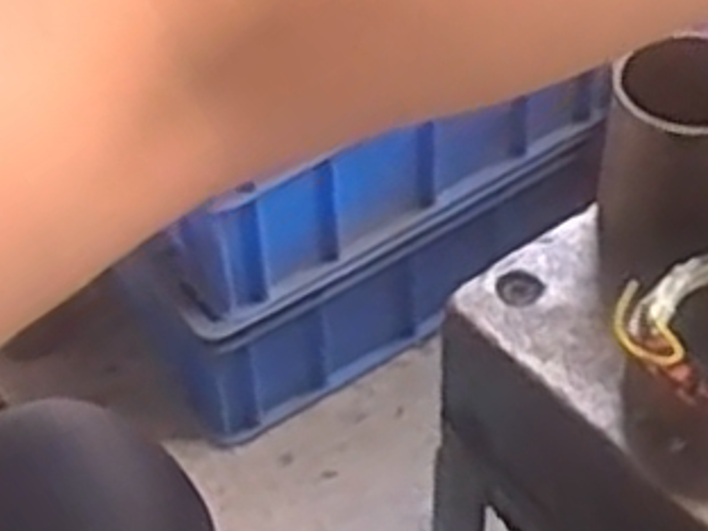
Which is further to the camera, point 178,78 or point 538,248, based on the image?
point 538,248

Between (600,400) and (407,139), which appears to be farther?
(407,139)

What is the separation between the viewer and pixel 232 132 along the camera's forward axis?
1.046 ft

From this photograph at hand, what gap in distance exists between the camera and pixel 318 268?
1116 mm

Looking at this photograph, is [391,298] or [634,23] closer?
[634,23]

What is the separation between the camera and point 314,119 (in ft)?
1.079

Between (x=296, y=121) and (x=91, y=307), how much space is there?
2.975 ft

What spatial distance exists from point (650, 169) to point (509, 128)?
1.573 feet

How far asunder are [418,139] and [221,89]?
0.810 meters

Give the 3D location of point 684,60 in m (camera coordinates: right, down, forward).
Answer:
(0.150, -0.093, 0.673)

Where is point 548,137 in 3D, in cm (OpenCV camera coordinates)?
(15.6, -10.3, 118.7)

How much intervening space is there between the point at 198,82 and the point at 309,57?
0.083 feet

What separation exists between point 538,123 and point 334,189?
200 mm

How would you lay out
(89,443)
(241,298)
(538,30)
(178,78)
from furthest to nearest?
(241,298) → (89,443) → (538,30) → (178,78)

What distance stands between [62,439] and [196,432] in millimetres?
596

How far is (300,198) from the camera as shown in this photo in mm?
1059

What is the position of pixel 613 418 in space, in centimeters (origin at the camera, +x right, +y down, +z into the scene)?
(11.5, 6.8, 64.4)

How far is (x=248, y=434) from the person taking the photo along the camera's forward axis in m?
1.186

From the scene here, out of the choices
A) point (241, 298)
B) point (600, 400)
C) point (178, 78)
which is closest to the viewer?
point (178, 78)

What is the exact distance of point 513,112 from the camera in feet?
3.810

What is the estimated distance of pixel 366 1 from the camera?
1.008ft

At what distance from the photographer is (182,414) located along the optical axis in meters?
1.178

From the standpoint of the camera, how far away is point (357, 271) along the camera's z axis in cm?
114.6
